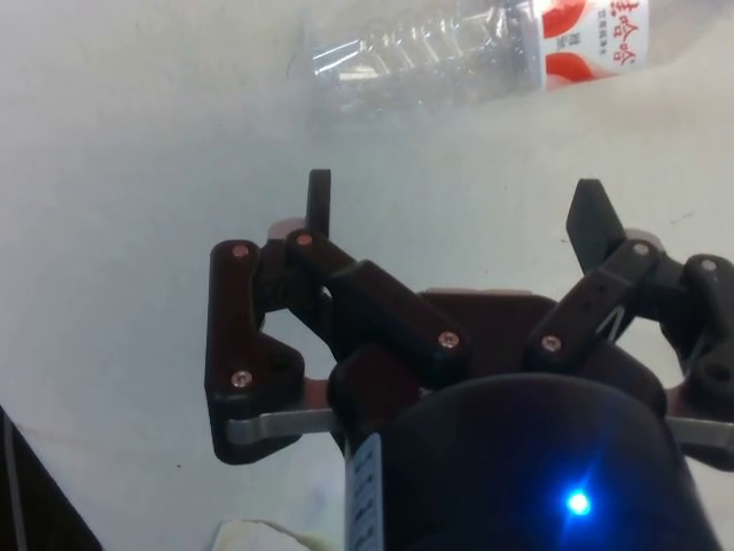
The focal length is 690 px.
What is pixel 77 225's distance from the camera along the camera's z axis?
456mm

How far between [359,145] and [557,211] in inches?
5.29

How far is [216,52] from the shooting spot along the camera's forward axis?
0.382 metres

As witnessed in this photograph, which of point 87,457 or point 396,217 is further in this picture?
point 87,457

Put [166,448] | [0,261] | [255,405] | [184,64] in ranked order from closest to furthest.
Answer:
[255,405], [184,64], [0,261], [166,448]

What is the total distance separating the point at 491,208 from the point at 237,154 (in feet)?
0.530

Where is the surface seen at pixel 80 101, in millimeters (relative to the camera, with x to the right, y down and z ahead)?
(-164, -106, 401)

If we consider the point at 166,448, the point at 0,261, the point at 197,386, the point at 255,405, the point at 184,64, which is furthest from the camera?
the point at 166,448

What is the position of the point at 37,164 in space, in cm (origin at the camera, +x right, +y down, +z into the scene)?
(-20.1, -7.5, 42.7)

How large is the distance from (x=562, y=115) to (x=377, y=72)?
0.110 m

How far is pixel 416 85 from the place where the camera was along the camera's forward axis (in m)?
0.393

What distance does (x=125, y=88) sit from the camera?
39.6 cm

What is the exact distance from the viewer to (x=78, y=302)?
1.634 feet

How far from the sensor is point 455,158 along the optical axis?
0.423m

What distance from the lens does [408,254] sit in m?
0.468

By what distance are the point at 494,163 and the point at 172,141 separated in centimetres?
19.4

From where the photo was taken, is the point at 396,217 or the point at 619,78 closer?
the point at 619,78

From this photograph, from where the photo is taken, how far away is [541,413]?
0.111 meters

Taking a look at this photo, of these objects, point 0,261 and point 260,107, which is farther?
point 0,261

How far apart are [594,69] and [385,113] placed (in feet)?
0.402

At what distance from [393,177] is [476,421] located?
33.2 centimetres

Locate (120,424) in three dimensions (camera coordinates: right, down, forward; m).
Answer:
(-0.205, 0.113, 0.581)

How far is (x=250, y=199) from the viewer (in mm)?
441
